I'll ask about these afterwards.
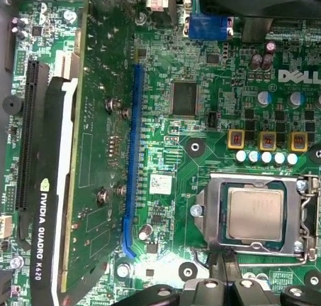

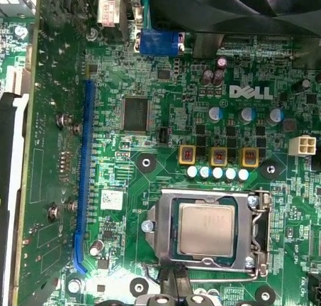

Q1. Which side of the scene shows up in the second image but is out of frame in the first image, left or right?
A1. Right.

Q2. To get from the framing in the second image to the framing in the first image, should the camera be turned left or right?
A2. Left.

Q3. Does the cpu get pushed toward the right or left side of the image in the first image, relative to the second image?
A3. Right.

